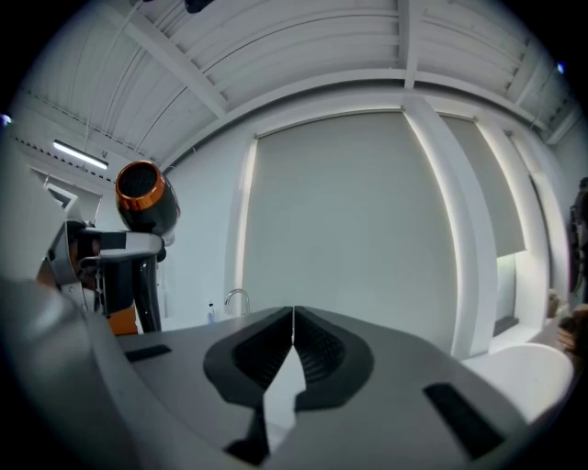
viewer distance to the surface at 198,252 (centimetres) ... 98.3
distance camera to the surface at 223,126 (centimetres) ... 124.8
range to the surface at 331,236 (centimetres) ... 83.2
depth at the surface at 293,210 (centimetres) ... 94.8
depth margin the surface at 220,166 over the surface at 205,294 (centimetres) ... 23.6
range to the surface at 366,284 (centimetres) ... 71.6
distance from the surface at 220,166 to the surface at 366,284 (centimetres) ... 149.1
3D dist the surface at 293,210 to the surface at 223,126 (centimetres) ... 138.9
